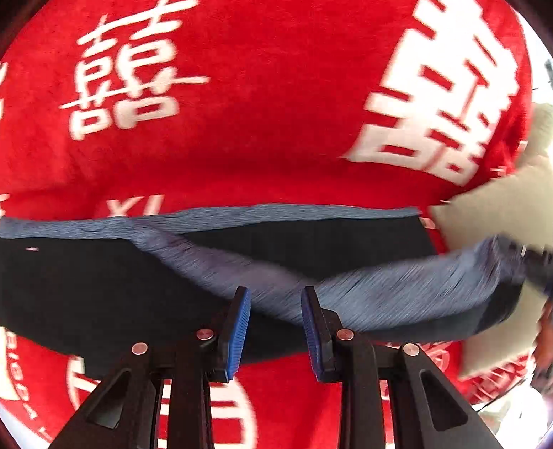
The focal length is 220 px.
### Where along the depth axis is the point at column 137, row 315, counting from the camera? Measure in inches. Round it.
8 inches.

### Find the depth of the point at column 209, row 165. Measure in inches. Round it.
10 inches.

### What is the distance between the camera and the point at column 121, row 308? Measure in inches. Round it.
8 inches.

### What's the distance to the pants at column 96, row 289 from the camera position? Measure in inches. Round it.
8 inches.

